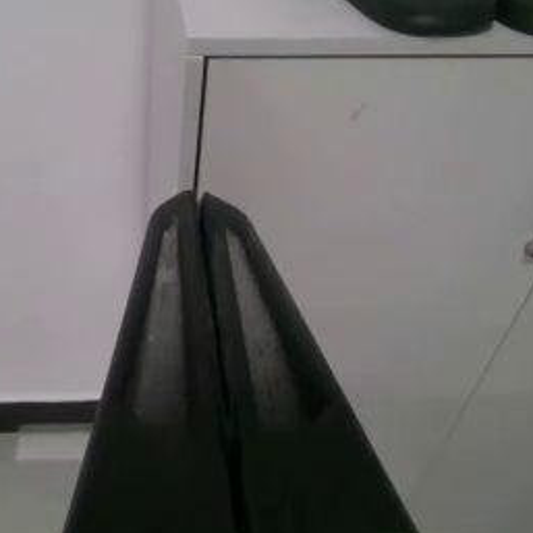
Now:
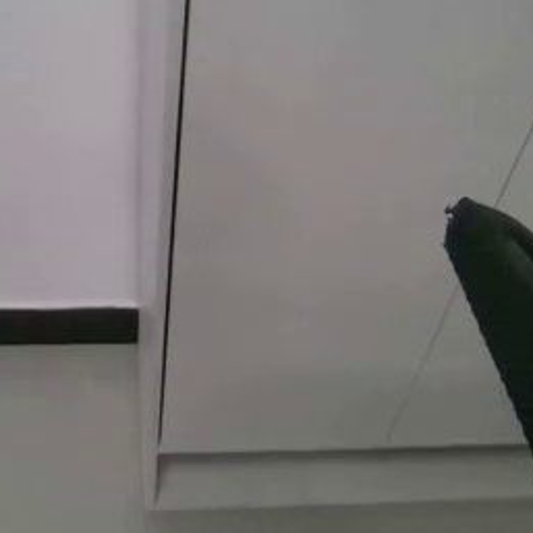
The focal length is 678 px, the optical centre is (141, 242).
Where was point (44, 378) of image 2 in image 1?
[52, 464]
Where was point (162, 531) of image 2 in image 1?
out of view
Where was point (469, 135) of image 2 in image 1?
[452, 332]
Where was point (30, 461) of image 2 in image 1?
out of view
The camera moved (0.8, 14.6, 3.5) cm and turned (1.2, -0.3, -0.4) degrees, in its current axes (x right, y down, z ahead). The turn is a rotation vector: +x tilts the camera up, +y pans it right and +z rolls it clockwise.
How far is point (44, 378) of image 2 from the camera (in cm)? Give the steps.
In image 1: (52, 464)
Lens distortion: small
Without the rotation = (52, 464) rotated by (-1.2, 0.3, 0.4) degrees = (53, 479)
Shift in y = 479 - 378 = 101 px
Pixels from centre = 479 - 242 = 237 px
Depth = (focal length * move down - pixels from centre * move ahead) / shift = (678 * 14.6 - 237 * 3.5) / 101 = (9898.8 - 829.5) / 101 = 9069.3 / 101 = 89.8 cm
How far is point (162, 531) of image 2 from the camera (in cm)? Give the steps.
In image 1: out of view, so can't triangulate
Depth ≈ 76.0 cm
